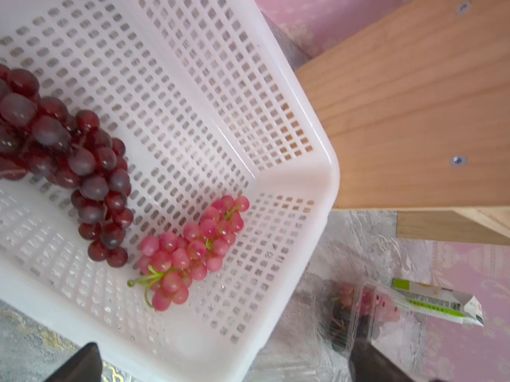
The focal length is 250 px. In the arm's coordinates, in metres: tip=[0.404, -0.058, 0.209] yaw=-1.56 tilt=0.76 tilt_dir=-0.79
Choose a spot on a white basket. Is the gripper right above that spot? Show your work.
White basket: pixel (330, 174)
Spot straight below the gripper: (120, 270)
Offset right in the picture ≈ 0.199 m
Offset up in the picture ≈ 0.093 m
Picture right, in the arm's axes = (cos(yaw), sin(yaw)) = (cos(-1.56), sin(-1.56)) = (0.011, -1.000)
Picture up, in the arm's axes = (-sin(yaw), cos(yaw)) = (1.000, 0.011)
Move = offset right · picture right + offset up · picture up = 0.199 · (0.011, -1.000) + 0.093 · (1.000, 0.011) = (0.095, -0.198) m
Goal = tip + move = (0.404, -0.058) + (0.095, -0.198) = (0.499, -0.256) m
Distance to move = √(0.095² + (-0.198)²) = 0.220 m
Lined up (within 0.02 m)? 0.220 ≥ 0.02, so no
